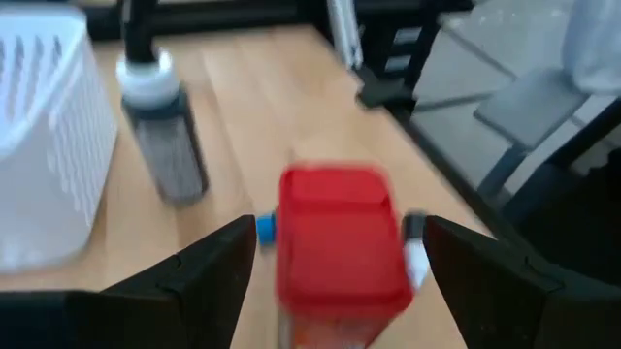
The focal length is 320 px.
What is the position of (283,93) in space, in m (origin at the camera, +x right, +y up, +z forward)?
(-0.029, 0.084, 0.315)

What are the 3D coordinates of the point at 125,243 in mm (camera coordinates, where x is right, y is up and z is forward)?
(-116, -41, 192)

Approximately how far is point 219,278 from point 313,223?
0.136 feet

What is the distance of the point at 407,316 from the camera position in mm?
178

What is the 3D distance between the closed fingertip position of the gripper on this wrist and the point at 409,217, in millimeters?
110

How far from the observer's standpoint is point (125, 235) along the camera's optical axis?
0.196 meters

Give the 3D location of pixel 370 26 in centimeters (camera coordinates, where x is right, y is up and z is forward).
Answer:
(8.4, 22.2, 46.0)

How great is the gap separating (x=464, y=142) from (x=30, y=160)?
1.709m

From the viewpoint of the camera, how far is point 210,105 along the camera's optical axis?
0.292 m

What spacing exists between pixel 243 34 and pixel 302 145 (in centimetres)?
21.4

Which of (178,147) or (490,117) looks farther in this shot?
(490,117)

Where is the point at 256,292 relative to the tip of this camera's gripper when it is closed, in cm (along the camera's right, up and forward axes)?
(-4.2, -4.7, 7.0)

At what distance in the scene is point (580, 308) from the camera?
0.051 metres

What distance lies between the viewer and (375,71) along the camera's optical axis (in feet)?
1.692

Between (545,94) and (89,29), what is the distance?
0.624 m

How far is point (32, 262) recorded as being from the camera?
0.571 feet

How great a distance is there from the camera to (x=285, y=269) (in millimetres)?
99

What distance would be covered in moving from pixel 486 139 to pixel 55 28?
177.9 cm

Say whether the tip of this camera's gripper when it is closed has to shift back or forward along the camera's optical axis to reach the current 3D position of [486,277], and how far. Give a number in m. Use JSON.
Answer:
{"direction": "back", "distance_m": 0.036}

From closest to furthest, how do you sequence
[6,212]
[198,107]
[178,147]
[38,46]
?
[6,212]
[178,147]
[38,46]
[198,107]

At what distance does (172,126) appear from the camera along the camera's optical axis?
17.0cm

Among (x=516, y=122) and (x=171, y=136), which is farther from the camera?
(x=516, y=122)

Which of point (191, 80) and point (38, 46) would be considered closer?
point (38, 46)

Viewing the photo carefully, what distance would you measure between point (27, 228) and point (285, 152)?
0.165 m

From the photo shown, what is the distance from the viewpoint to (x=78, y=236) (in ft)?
0.590

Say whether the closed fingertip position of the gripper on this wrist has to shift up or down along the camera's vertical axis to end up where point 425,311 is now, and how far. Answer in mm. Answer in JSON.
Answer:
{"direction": "down", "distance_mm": 59}

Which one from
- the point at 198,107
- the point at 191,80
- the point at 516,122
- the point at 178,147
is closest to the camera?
the point at 178,147
